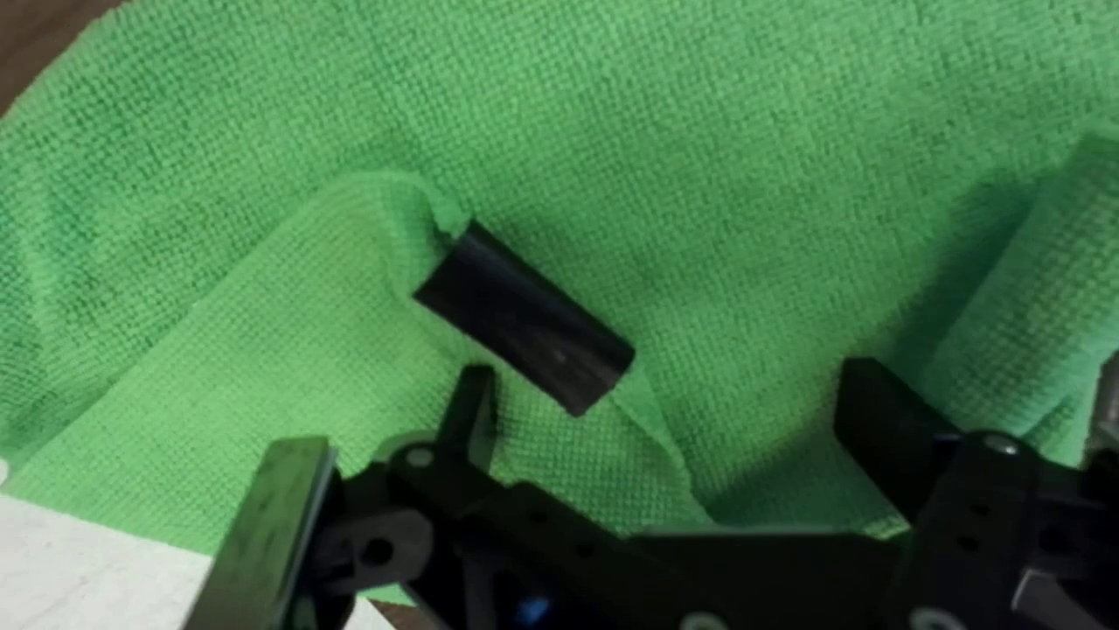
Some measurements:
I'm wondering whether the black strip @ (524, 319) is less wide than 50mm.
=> Yes.
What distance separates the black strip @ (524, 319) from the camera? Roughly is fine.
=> 14cm.
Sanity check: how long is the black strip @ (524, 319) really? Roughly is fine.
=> 5cm.
